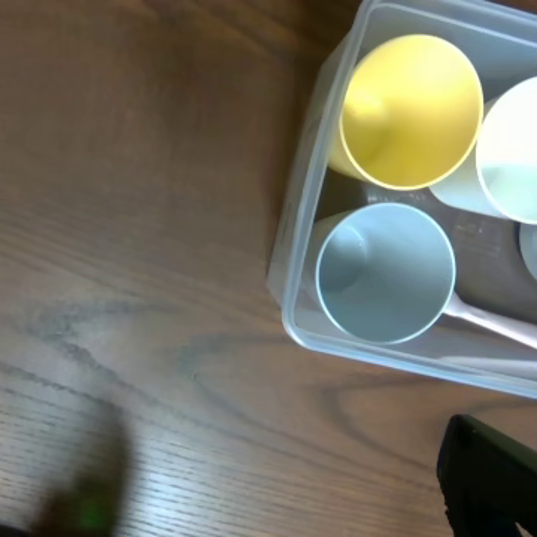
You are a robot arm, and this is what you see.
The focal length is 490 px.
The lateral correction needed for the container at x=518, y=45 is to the right.
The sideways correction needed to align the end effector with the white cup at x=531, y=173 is 18.5 centimetres right.
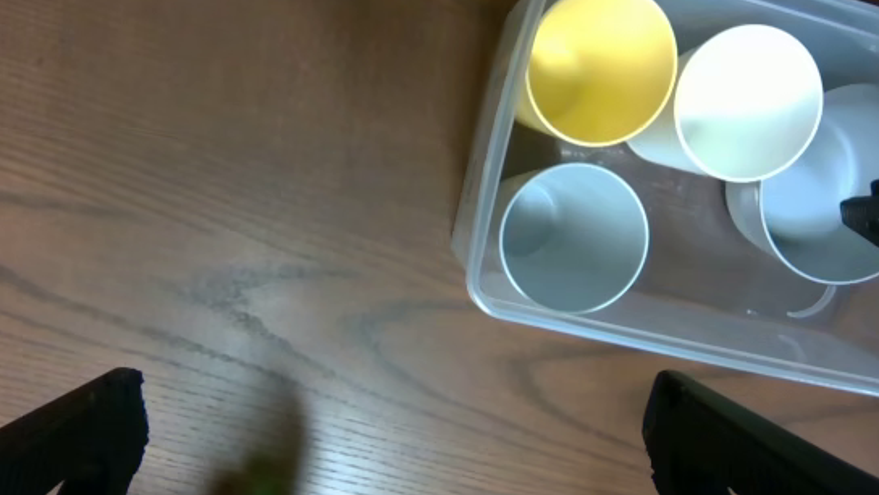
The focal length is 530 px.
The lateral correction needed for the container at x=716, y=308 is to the right.
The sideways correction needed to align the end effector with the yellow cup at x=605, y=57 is 12.2 centimetres right.
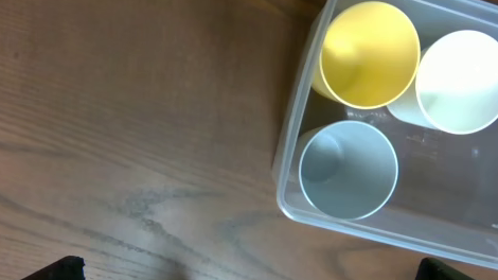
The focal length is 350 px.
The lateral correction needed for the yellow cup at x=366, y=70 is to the right.
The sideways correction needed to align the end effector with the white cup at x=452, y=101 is 16.7 centimetres right.
